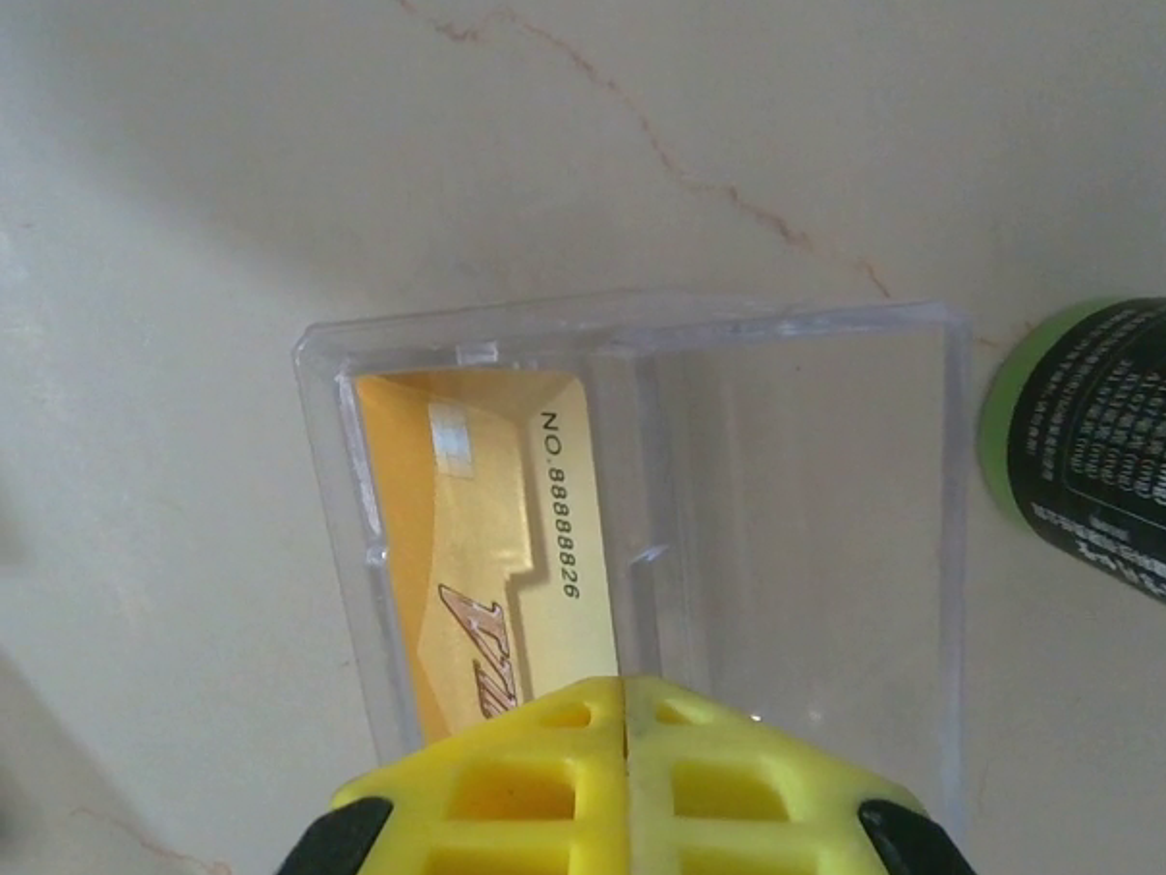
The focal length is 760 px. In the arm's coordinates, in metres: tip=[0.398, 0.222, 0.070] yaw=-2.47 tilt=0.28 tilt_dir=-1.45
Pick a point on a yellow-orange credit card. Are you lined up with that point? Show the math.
Yellow-orange credit card: pixel (483, 468)
Where the gripper would land: (614, 676)
Gap right in the picture ≈ -0.016 m
Gap up in the picture ≈ 0.026 m
Picture right, in the arm's axes = (cos(yaw), sin(yaw)) = (cos(-2.47), sin(-2.47)) = (-0.783, -0.622)
Picture up, in the arm's axes = (-sin(yaw), cos(yaw)) = (0.622, -0.783)
Move = gap right × picture right + gap up × picture up = -0.016 × (-0.783, -0.622) + 0.026 × (0.622, -0.783) = (0.029, -0.010) m
New position = tip + move = (0.398, 0.222) + (0.029, -0.010) = (0.427, 0.212) m
Length of the move = √(0.029² + (-0.010)²) = 0.031 m
Lined up (within 0.02 m)? 0.031 ≥ 0.02, so no
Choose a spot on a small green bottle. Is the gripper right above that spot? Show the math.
Small green bottle: pixel (1109, 414)
Where the gripper would land: (614, 676)
Gap right in the picture ≈ 0.077 m
Gap up in the picture ≈ 0.033 m
Picture right, in the arm's axes = (cos(yaw), sin(yaw)) = (cos(-2.47), sin(-2.47)) = (-0.783, -0.622)
Picture up, in the arm's axes = (-sin(yaw), cos(yaw)) = (0.622, -0.783)
Move = gap right × picture right + gap up × picture up = 0.077 × (-0.783, -0.622) + 0.033 × (0.622, -0.783) = (-0.040, -0.074) m
New position = tip + move = (0.398, 0.222) + (-0.040, -0.074) = (0.358, 0.148) m
Length of the move = √((-0.040)² + (-0.074)²) = 0.084 m
Lined up (within 0.02 m)? 0.084 ≥ 0.02, so no
